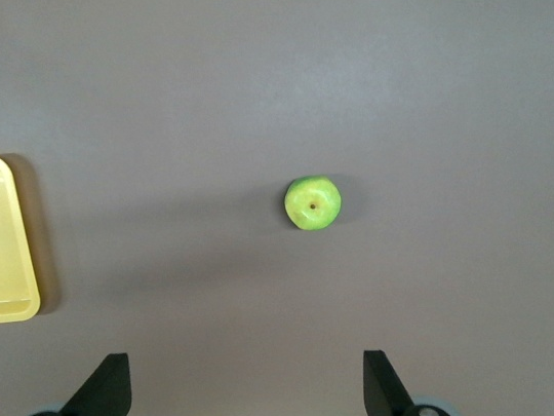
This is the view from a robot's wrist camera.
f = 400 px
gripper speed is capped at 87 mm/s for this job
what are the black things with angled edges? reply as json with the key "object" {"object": "gripper fingers"}
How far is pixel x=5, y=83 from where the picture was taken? That's 58.2 cm.
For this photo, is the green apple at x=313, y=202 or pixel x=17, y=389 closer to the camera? The green apple at x=313, y=202 is closer.
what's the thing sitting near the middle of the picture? a green apple
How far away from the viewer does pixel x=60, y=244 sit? The camera is 62.8 cm from pixel x=60, y=244.
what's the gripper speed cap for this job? the gripper speed is capped at 87 mm/s.
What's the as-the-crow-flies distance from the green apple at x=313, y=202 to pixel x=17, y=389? Straight line: 61.2 cm.
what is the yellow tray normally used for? holding or carrying things
